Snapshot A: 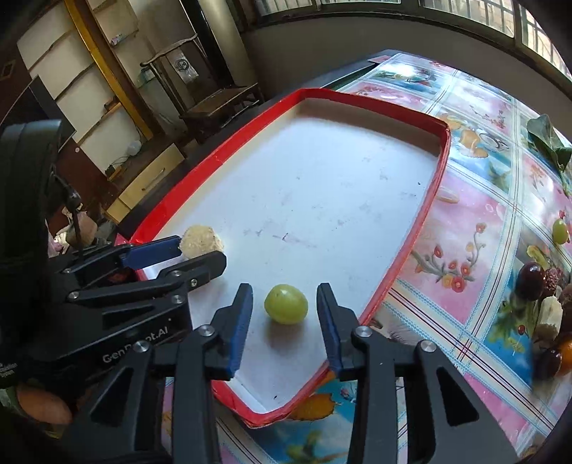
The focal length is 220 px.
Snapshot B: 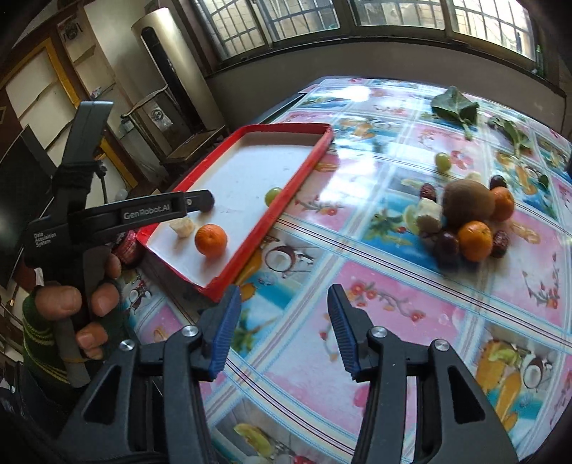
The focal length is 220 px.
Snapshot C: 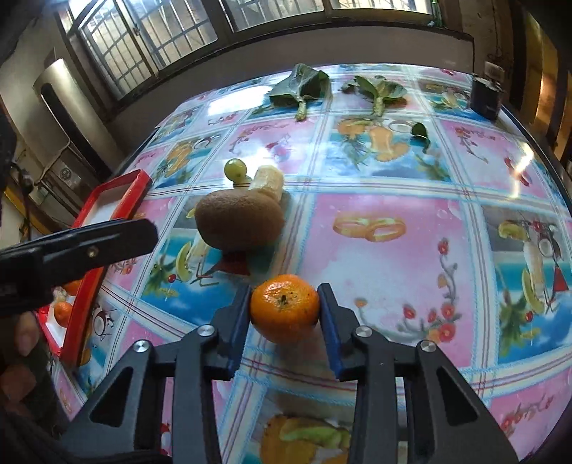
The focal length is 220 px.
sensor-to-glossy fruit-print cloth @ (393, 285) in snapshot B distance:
6.5 inches
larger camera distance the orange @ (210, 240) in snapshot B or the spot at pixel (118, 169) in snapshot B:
the spot at pixel (118, 169) in snapshot B
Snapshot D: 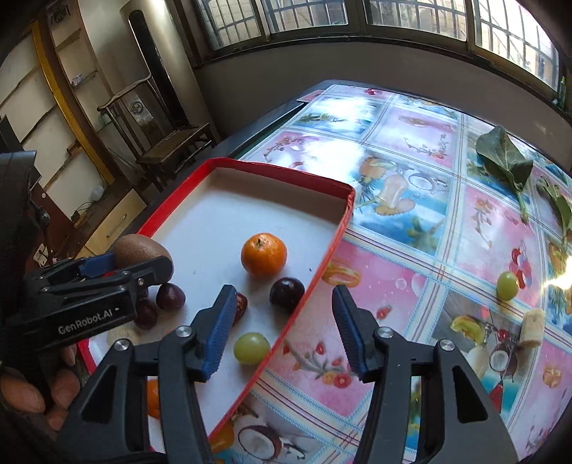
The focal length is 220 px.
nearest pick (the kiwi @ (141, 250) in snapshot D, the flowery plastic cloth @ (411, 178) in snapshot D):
the kiwi
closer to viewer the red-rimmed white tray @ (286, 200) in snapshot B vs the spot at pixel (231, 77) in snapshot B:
the red-rimmed white tray @ (286, 200) in snapshot B
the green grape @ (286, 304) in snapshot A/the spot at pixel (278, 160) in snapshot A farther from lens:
the spot at pixel (278, 160) in snapshot A
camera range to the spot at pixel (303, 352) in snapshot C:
4.5 inches
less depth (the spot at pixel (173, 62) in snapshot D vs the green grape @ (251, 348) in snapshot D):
the green grape @ (251, 348) in snapshot D
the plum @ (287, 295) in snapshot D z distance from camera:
5.8 inches
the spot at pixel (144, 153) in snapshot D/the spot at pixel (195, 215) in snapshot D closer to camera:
the spot at pixel (195, 215) in snapshot D
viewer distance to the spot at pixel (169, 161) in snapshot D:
42.4 inches
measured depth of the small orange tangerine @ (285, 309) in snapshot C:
3.7 inches
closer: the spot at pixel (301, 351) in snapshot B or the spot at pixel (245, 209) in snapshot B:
the spot at pixel (301, 351) in snapshot B
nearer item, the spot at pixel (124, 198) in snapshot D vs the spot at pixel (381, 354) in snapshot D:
the spot at pixel (381, 354) in snapshot D
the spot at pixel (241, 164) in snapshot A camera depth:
9.1 inches
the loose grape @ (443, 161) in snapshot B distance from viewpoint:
8.2 inches
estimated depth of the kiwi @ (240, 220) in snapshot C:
5.4 inches
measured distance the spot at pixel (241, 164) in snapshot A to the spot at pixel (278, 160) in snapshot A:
1.7 inches
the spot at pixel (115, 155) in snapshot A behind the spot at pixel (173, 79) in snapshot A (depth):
10.7 inches
